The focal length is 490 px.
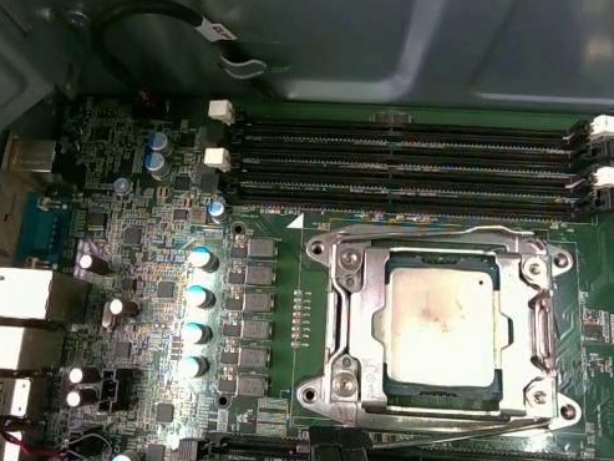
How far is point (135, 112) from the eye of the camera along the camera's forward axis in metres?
0.21

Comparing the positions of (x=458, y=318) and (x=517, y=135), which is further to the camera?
(x=517, y=135)

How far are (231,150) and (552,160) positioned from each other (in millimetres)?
127

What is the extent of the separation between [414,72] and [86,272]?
15.0 cm

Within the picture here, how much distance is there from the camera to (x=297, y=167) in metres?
0.20

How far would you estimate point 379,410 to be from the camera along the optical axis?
0.580ft

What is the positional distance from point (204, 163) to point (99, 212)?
0.05 m

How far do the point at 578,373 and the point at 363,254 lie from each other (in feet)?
0.30

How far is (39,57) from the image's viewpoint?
15.2cm

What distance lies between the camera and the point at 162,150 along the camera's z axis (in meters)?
0.20

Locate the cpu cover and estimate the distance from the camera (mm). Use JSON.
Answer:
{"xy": [356, 308], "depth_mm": 183}

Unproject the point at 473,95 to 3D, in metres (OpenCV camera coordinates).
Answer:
(0.067, -0.054, 0.199)

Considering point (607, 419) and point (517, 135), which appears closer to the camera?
point (607, 419)

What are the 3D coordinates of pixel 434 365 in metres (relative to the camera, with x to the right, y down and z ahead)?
(0.046, 0.049, 0.176)

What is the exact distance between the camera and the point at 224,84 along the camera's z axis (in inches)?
7.97

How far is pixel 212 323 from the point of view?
18.9 cm

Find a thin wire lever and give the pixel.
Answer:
(460, 435)

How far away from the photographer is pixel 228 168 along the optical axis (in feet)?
0.62

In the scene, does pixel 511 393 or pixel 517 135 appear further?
pixel 517 135
